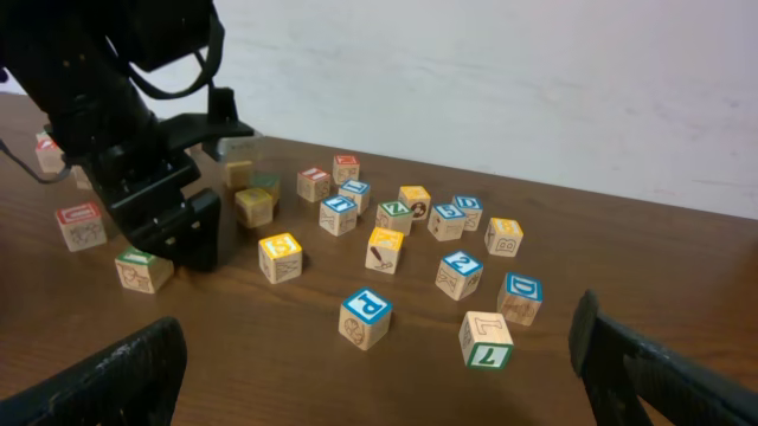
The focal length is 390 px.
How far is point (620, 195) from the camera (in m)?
0.614
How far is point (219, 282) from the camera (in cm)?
34.1
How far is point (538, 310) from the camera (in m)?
0.333
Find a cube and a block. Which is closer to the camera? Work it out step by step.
Cube: pixel (280, 250), depth ≈ 34.0 cm
Block: pixel (367, 308), depth ≈ 29.5 cm
Compare the depths: 29.5 < 34.0
Closer to the camera: block
